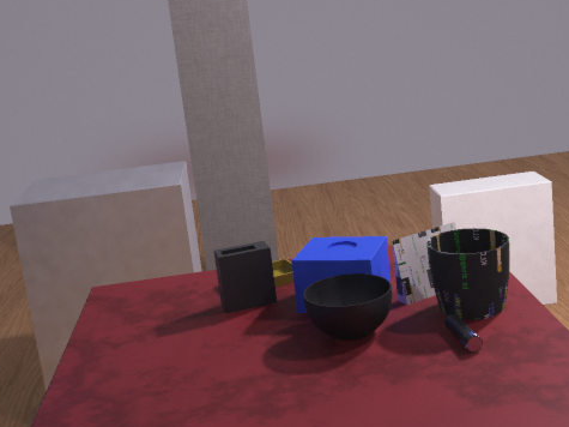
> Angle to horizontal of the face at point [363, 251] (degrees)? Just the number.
0
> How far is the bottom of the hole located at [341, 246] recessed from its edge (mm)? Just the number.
4
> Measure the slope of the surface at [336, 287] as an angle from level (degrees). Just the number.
83
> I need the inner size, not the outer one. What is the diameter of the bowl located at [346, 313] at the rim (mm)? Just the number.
97
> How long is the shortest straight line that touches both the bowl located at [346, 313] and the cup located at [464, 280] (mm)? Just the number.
53
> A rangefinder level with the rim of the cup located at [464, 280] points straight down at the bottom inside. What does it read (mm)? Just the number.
75
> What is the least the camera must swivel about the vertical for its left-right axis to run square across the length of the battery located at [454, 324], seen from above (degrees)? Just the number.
8
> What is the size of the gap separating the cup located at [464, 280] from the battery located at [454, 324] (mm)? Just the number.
19
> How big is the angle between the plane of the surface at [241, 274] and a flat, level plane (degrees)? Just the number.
90
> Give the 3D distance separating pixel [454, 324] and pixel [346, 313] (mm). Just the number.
118
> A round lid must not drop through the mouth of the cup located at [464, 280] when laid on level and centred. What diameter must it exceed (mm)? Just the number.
90
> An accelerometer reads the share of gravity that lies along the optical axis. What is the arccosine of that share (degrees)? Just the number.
75
